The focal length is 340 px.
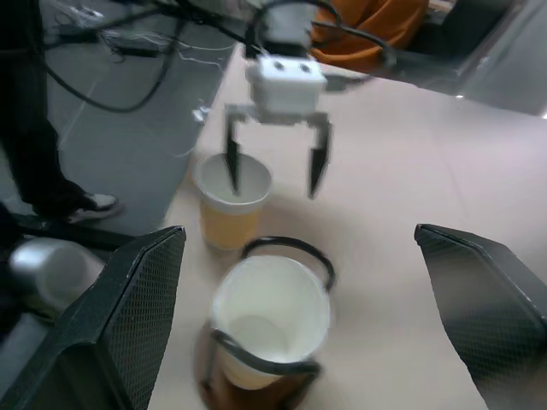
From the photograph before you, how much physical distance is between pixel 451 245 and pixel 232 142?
25.1 centimetres

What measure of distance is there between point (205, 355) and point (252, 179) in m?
0.167

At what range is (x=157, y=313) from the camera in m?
0.079

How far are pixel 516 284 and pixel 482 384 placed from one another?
0.98 inches

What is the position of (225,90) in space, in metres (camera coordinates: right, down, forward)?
(-0.075, -0.197, 0.575)

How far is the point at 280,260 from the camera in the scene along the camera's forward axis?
0.781ft

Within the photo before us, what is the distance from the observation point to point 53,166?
101.7 centimetres

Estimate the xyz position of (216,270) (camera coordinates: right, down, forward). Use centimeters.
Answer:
(-5.4, 6.8, 35.0)

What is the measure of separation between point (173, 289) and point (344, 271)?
0.309 m

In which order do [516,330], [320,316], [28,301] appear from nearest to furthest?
1. [516,330]
2. [320,316]
3. [28,301]

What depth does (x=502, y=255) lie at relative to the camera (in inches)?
2.88

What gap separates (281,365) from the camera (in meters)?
0.193

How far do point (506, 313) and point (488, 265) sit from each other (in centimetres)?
1.0

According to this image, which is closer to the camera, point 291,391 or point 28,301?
point 291,391

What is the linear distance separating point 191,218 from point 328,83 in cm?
20.6

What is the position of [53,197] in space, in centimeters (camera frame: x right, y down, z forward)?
(-69.2, -2.3, 107.1)

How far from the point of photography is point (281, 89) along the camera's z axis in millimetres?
265

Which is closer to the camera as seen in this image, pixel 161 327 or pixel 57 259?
pixel 161 327

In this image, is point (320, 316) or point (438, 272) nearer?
point (438, 272)

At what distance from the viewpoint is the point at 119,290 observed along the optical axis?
0.065 m

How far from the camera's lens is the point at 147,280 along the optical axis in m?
0.074

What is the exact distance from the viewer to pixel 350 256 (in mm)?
391

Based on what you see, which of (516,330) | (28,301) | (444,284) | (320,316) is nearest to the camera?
(516,330)
